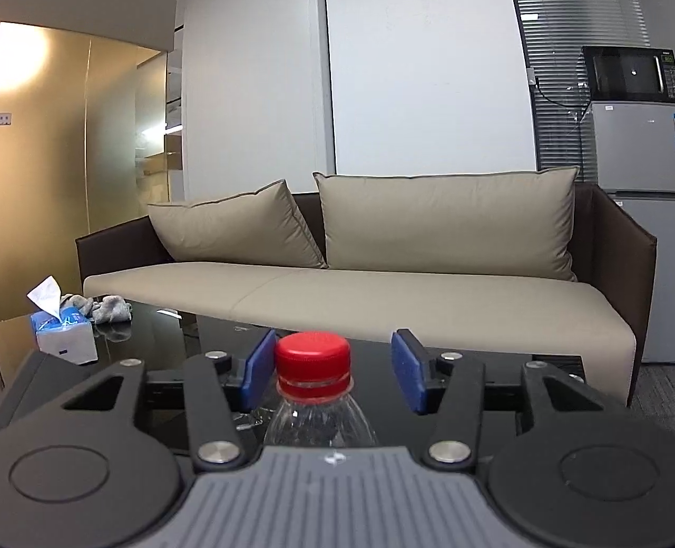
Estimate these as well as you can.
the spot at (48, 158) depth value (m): 2.41
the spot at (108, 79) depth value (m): 2.75
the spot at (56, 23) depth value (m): 2.11
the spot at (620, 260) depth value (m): 0.80
